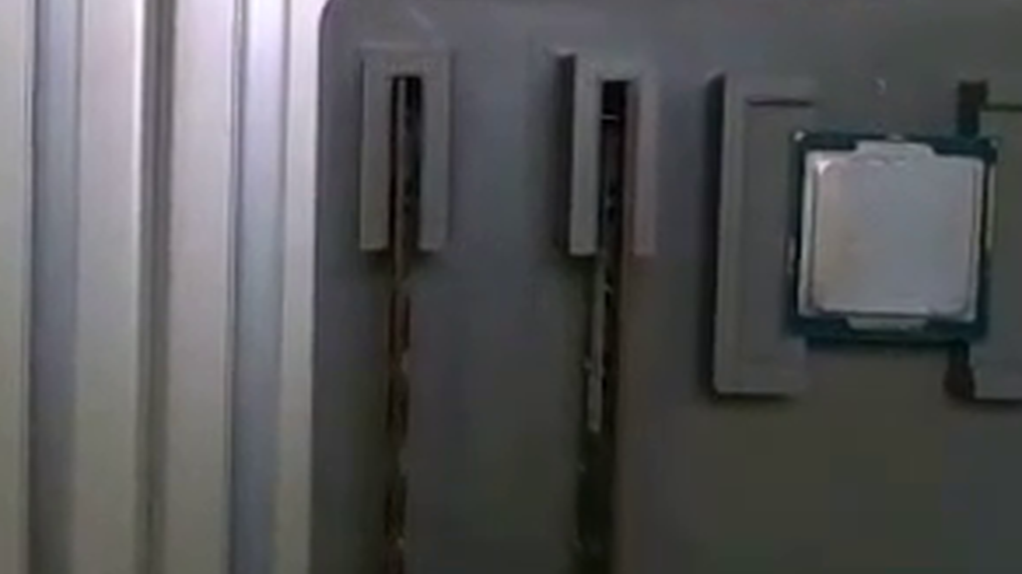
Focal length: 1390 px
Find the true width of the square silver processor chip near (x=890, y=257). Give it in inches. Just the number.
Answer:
1.3
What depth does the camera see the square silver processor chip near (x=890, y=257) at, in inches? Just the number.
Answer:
9.7
